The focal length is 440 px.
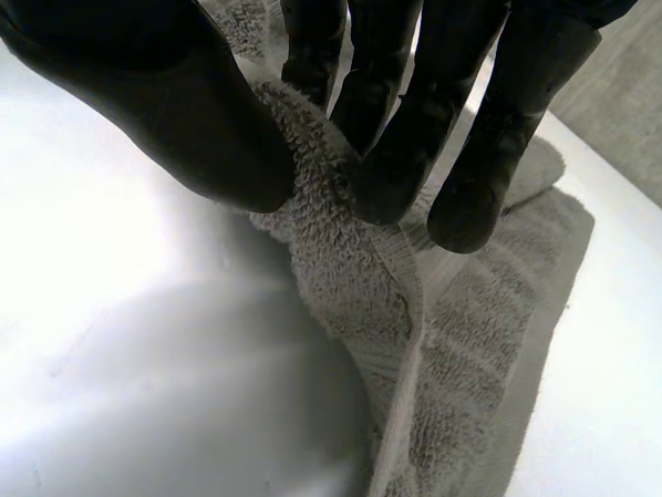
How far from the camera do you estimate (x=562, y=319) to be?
11.11 inches

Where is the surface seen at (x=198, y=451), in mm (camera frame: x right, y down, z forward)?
(-42, 65, 137)

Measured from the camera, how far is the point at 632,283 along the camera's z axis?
37.4cm

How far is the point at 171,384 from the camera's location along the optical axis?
0.478ft

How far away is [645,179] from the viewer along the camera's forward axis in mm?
590

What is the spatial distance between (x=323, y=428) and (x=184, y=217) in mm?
103

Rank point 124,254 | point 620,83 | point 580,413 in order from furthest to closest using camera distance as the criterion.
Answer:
point 620,83
point 580,413
point 124,254

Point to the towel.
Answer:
[461, 352]

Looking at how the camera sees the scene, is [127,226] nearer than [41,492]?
No

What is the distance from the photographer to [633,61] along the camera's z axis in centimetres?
57.9

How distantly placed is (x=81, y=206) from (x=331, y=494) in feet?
0.470

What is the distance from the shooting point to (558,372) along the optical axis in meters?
0.248

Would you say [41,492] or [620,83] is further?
[620,83]

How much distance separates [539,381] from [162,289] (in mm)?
198

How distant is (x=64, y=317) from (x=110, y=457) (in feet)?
0.163

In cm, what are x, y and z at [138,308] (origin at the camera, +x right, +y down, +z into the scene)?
(-7.0, 2.2, 15.7)

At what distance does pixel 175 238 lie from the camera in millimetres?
178

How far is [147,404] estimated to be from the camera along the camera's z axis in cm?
13.9
